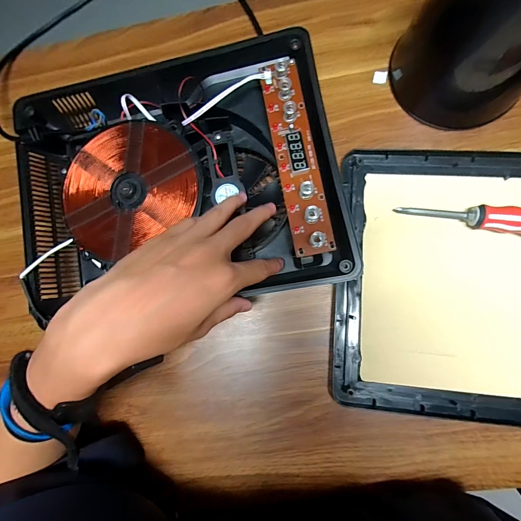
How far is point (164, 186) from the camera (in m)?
0.31
